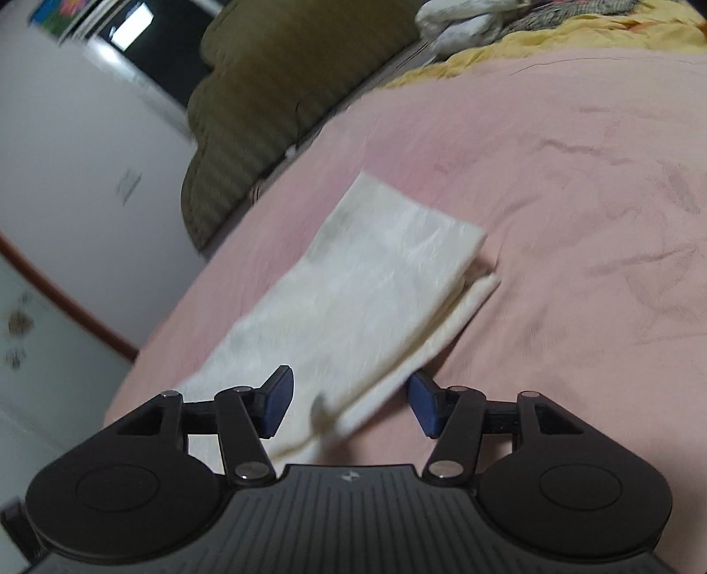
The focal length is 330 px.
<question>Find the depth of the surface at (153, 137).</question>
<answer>Judging by eye, the surface at (153, 137) is 46.6 inches from the camera.</answer>
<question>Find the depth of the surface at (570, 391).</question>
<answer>Relative to the camera, the surface at (570, 391) sits at a depth of 4.3 inches.</answer>
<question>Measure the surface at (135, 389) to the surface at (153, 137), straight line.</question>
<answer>The distance from the surface at (135, 389) to the surface at (153, 137) is 45.3 inches.</answer>
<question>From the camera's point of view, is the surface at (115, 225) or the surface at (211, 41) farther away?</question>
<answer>In terms of distance to the camera, between the surface at (211, 41) and the surface at (115, 225) the larger belongs to the surface at (115, 225).</answer>
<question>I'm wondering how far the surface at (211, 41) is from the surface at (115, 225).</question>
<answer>The distance separating the surface at (115, 225) and the surface at (211, 41) is roughly 38.5 inches.</answer>
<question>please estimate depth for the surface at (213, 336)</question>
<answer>The estimated depth of the surface at (213, 336) from the camera is 17.7 inches.</answer>
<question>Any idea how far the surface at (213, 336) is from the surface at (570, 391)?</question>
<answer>Measured in 3D, the distance from the surface at (213, 336) to the surface at (570, 391) is 17.7 inches.</answer>
